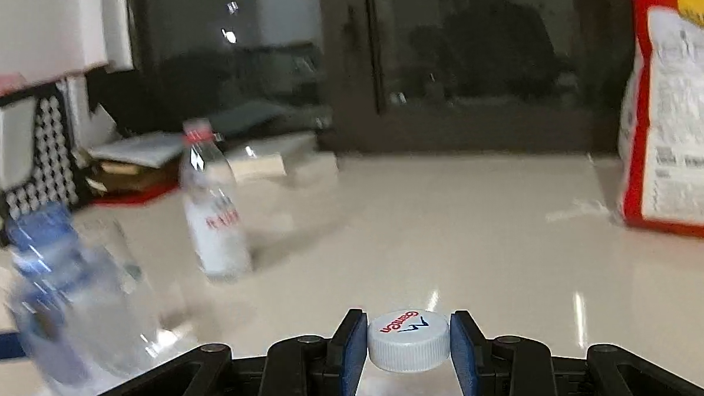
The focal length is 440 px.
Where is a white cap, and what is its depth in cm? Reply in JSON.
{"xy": [405, 340], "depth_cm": 12.5}
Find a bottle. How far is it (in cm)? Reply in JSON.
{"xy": [205, 178], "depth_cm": 41.9}
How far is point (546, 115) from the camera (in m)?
0.82
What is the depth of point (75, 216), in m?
0.79
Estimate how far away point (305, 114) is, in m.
1.00
